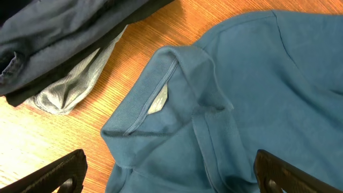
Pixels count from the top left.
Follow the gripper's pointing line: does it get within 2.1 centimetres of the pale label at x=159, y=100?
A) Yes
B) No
B
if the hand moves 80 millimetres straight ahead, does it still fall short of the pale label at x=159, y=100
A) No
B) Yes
B
